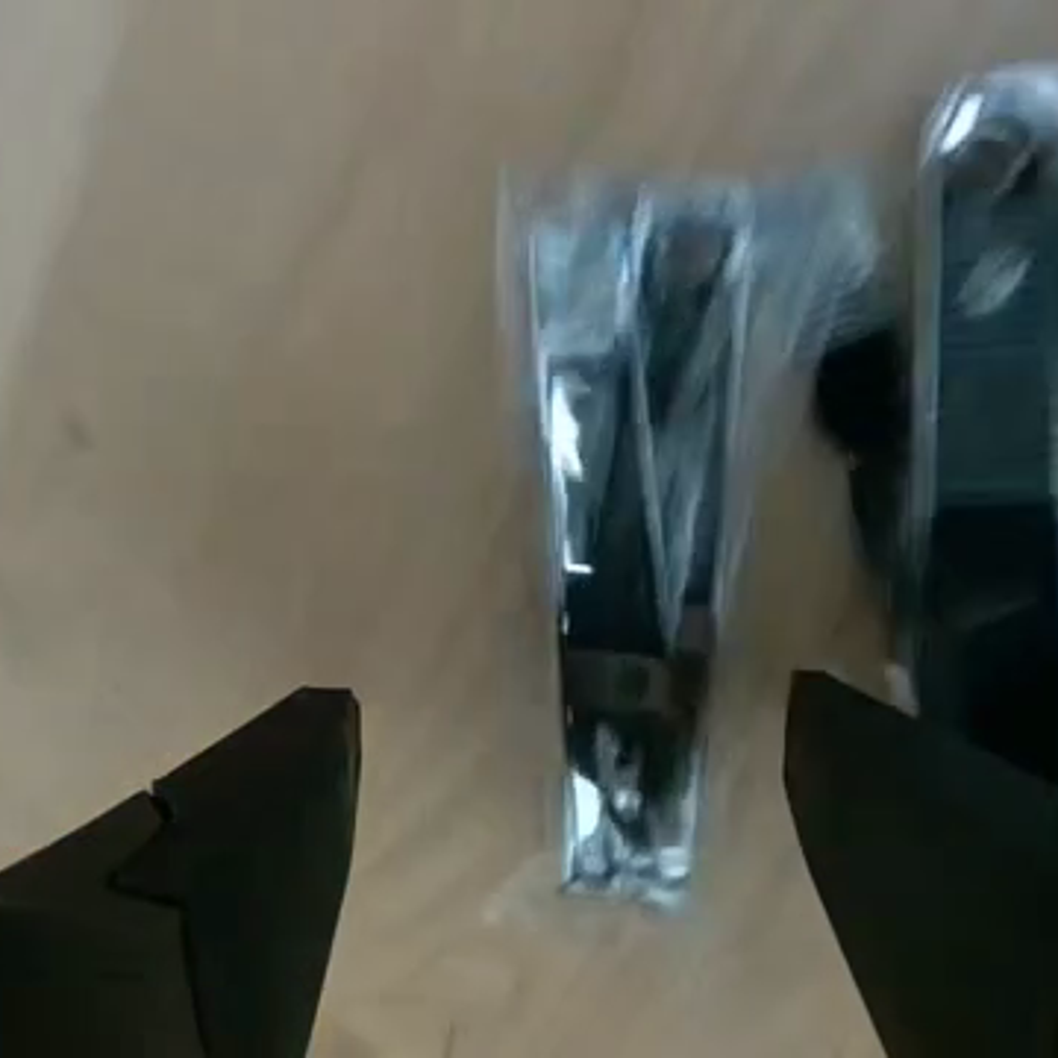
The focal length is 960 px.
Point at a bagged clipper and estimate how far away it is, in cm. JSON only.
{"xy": [680, 280], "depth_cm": 9.2}
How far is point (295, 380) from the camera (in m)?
0.099
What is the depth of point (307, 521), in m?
0.104
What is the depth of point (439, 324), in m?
0.096
